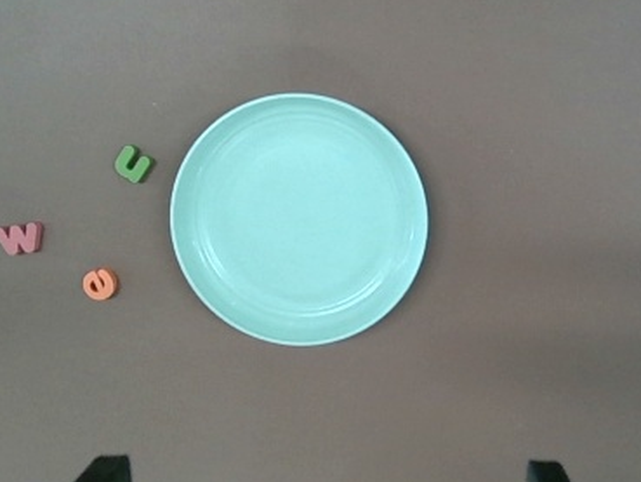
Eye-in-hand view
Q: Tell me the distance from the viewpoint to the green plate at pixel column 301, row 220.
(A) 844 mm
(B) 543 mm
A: (B) 543 mm
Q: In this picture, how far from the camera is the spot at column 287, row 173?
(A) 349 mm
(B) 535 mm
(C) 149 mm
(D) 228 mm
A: (B) 535 mm
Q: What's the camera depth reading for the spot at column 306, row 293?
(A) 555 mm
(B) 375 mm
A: (A) 555 mm
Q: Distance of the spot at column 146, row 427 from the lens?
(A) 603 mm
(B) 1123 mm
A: (A) 603 mm
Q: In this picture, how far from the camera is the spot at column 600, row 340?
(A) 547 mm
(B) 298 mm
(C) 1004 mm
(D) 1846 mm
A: (A) 547 mm
